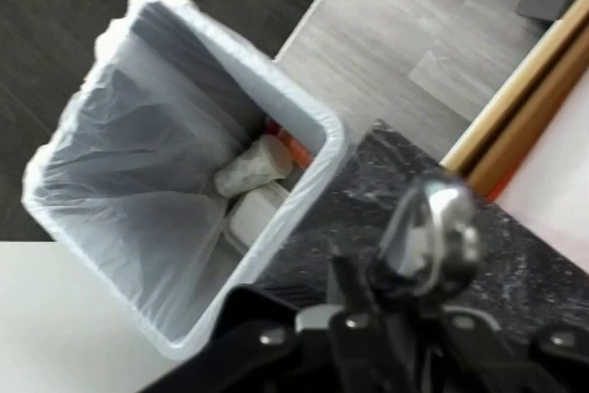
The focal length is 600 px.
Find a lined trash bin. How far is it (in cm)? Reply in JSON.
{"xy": [133, 162], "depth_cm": 96.5}
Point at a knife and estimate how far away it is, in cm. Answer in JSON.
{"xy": [429, 236], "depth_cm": 12.8}
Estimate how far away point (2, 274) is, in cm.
110.7
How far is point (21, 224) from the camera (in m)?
1.843
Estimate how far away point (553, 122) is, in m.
0.579
